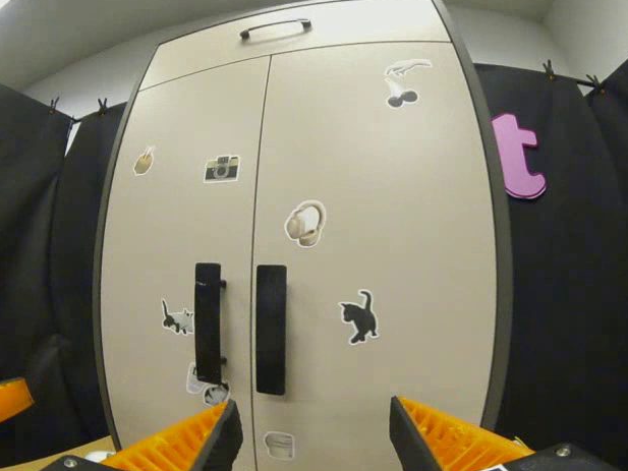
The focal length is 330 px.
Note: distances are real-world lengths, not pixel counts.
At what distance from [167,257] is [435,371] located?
350mm

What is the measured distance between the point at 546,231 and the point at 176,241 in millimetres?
863

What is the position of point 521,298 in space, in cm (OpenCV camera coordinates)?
(52.9, 17.4, 69.5)

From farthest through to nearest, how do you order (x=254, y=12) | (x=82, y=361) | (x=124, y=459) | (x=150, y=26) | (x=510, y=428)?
(x=150, y=26)
(x=82, y=361)
(x=510, y=428)
(x=254, y=12)
(x=124, y=459)

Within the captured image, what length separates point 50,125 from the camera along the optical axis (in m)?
1.001

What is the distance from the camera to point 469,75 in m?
0.339

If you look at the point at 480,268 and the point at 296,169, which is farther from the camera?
the point at 296,169

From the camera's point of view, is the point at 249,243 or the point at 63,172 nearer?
the point at 249,243

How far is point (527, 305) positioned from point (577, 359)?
0.811 ft

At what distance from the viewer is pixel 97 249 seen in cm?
42.6

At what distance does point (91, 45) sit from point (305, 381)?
312.1cm

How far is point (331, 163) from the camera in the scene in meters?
0.361

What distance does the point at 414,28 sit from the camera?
384mm

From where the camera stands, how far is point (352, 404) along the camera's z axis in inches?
11.82

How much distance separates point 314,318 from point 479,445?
0.826ft

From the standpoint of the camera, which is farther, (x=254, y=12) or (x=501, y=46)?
(x=501, y=46)

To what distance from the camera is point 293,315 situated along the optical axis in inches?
13.22

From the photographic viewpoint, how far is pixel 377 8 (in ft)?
1.362

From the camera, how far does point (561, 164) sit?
743mm

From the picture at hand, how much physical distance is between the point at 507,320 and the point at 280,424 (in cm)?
27.9

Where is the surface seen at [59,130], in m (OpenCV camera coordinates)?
(-1.142, -0.561, 1.069)

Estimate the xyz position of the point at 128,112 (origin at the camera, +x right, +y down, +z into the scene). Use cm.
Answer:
(-32.9, -25.6, 47.9)

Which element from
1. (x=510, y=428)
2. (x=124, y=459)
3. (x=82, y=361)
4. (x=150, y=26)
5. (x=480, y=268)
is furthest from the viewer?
(x=150, y=26)
